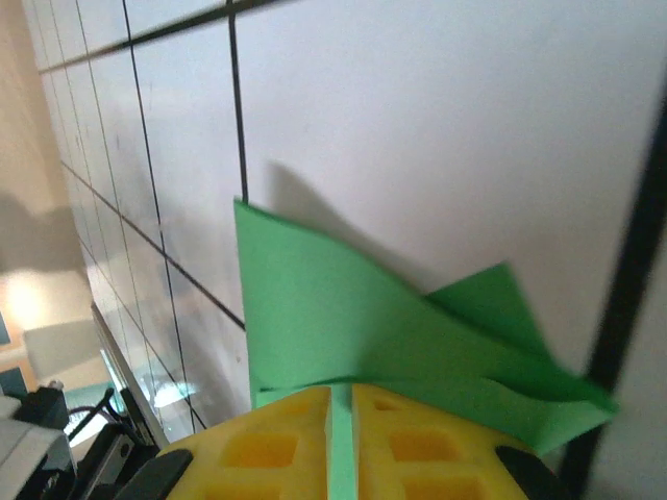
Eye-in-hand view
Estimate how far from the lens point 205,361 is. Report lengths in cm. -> 20.3
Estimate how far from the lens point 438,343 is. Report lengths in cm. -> 7.3
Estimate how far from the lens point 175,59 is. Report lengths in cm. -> 14.3
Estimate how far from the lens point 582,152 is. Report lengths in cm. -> 5.0
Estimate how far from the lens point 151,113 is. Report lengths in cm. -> 17.8
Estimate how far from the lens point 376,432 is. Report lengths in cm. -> 6.8
